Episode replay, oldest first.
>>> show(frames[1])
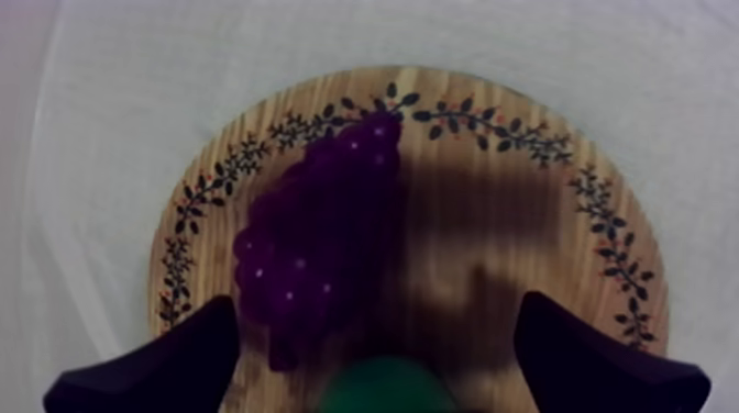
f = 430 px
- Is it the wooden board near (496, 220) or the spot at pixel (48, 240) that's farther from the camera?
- The spot at pixel (48, 240).
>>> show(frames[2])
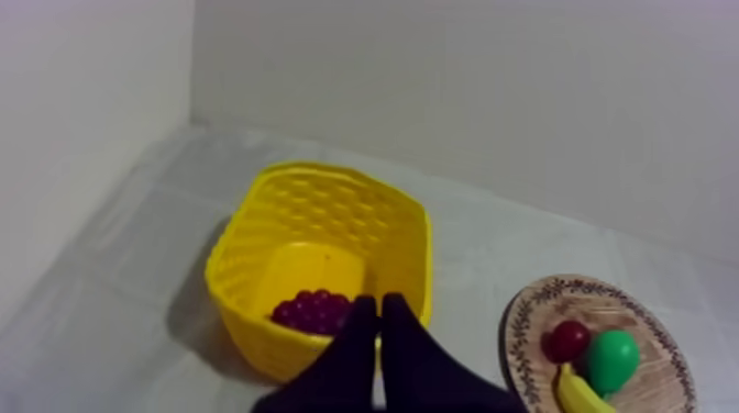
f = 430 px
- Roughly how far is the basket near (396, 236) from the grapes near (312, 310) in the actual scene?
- About 13.7 cm.
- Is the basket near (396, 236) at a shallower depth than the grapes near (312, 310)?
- No.
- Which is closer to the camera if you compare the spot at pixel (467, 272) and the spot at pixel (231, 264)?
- The spot at pixel (231, 264).
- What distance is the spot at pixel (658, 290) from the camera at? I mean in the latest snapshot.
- About 57.2 cm.
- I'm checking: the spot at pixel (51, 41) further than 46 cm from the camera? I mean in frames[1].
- No.
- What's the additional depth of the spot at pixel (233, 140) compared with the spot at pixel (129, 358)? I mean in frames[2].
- About 33.8 cm.
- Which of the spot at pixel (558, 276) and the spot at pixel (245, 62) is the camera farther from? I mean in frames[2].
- The spot at pixel (245, 62).
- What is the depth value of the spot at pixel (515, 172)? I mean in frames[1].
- About 20.5 cm.
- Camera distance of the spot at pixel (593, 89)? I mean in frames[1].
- About 20.1 cm.
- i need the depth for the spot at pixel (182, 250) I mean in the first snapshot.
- About 24.4 cm.
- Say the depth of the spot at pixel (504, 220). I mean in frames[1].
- About 21.0 cm.
